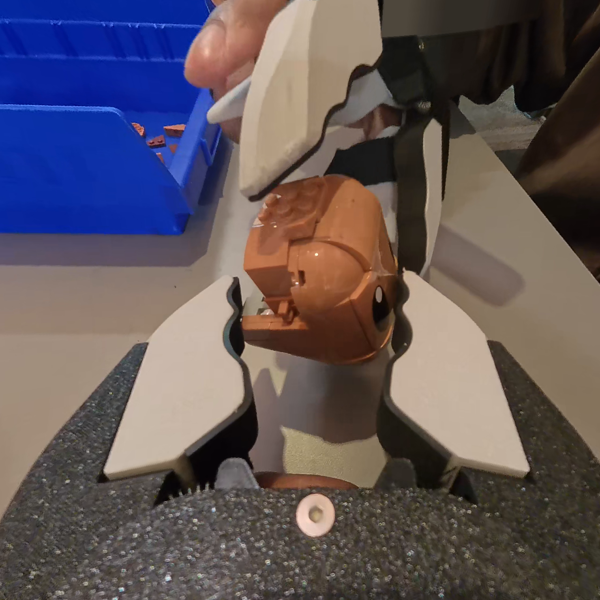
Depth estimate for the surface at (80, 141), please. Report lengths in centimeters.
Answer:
18.3 cm
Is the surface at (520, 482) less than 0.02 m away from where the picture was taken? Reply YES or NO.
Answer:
NO
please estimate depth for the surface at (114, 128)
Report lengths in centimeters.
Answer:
17.5 cm
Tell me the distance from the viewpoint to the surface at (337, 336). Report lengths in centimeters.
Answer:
11.0 cm
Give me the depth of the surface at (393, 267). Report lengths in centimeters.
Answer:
12.9 cm
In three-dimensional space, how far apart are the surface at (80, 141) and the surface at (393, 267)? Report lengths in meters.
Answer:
0.184 m
